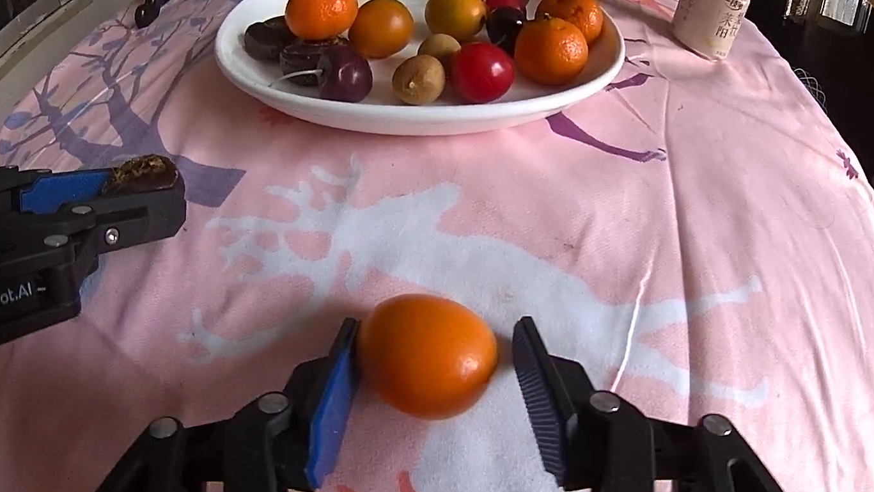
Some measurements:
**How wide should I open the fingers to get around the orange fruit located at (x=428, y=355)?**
Approximately 4.0 centimetres.

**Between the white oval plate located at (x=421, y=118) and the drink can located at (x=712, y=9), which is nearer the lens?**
It's the white oval plate.

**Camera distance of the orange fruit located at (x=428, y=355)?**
It's 9.7 centimetres away.

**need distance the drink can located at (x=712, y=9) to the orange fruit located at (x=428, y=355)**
That's roughly 36.4 centimetres.

